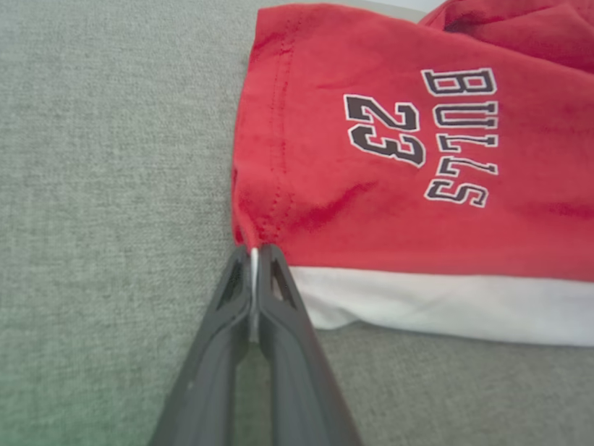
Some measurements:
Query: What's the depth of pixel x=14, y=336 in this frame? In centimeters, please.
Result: 7 centimeters
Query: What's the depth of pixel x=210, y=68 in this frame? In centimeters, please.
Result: 16 centimeters
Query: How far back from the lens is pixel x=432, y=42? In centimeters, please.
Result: 17 centimeters
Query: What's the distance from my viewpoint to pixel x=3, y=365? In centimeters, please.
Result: 7 centimeters
